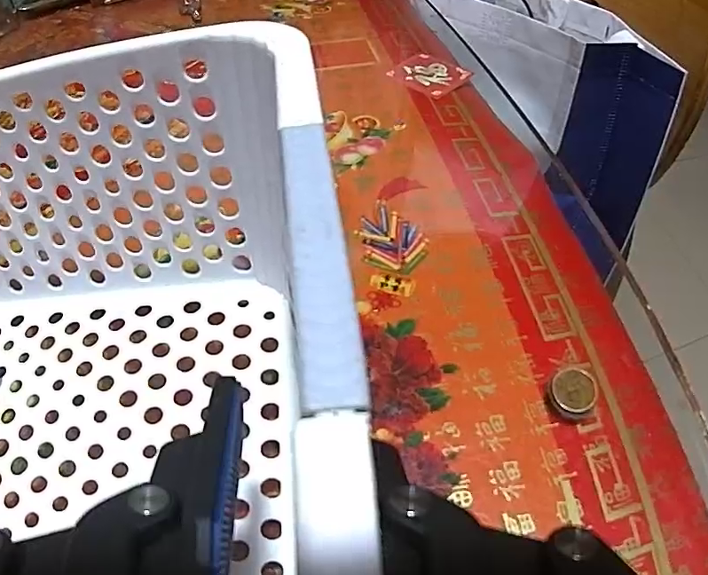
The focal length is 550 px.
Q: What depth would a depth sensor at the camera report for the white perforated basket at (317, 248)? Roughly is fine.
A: 4 inches
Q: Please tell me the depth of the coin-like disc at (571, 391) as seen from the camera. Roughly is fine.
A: 8 inches
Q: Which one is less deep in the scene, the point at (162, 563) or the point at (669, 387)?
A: The point at (162, 563)
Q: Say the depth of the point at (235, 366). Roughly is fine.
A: 9 inches
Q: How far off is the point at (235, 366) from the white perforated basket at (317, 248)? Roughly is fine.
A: 5 inches
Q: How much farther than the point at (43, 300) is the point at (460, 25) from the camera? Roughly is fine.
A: 10 inches
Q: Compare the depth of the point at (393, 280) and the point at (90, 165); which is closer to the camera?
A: The point at (90, 165)
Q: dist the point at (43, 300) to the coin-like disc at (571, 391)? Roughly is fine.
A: 10 inches
